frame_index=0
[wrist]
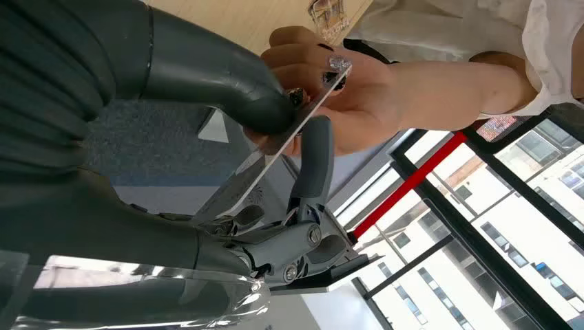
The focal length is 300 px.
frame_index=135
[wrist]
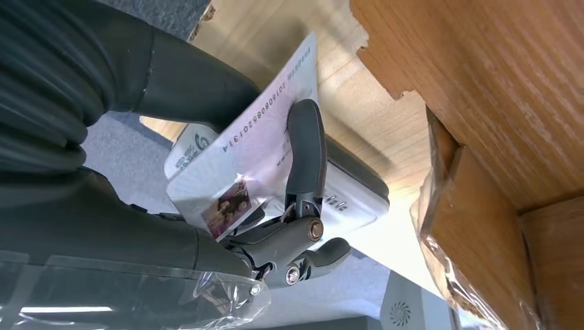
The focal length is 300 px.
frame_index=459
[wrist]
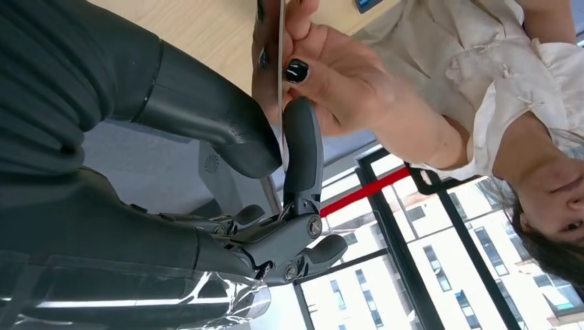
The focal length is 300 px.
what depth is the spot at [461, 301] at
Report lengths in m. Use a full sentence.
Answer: From the lens, the spot at [461, 301] is about 2.88 m away.
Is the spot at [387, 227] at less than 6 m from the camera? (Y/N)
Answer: Y.
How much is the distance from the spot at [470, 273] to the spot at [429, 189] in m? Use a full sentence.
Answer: Measured in 3D, the distance from the spot at [470, 273] to the spot at [429, 189] is 2.43 m.
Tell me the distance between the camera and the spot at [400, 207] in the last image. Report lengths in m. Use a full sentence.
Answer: The distance between the lens and the spot at [400, 207] in the last image is 3.44 m.
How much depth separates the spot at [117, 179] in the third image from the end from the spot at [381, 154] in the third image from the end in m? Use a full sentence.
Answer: Behind the spot at [117, 179] in the third image from the end, at a greater camera distance, sits the spot at [381, 154] in the third image from the end, by 1.90 m.
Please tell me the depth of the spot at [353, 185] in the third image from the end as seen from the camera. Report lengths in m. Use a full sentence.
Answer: The camera is separated from the spot at [353, 185] in the third image from the end by 3.65 m.
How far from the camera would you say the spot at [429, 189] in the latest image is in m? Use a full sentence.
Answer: Along the camera's viewing axis, the spot at [429, 189] in the latest image is 1.09 m out.
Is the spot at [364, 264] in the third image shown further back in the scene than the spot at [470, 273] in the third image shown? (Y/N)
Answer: Y.
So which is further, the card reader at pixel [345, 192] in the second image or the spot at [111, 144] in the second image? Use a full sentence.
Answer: Of the card reader at pixel [345, 192] in the second image and the spot at [111, 144] in the second image, the camera is farther from the spot at [111, 144] in the second image.
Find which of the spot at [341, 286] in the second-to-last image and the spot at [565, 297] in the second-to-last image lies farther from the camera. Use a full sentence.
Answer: Between the spot at [341, 286] in the second-to-last image and the spot at [565, 297] in the second-to-last image, the greater distance from the camera belongs to the spot at [341, 286] in the second-to-last image.
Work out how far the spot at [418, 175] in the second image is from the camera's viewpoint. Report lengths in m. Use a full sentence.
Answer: Measured from the camera, the spot at [418, 175] in the second image is 0.19 m away.
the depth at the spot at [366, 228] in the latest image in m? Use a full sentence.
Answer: The spot at [366, 228] in the latest image has a depth from the camera of 3.58 m.
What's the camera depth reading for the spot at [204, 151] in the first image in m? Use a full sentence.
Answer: The spot at [204, 151] in the first image sits 1.74 m from the camera.
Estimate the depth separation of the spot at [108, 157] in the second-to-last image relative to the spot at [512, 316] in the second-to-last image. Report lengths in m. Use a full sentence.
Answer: Behind the spot at [512, 316] in the second-to-last image, at a greater camera distance, sits the spot at [108, 157] in the second-to-last image, by 1.40 m.
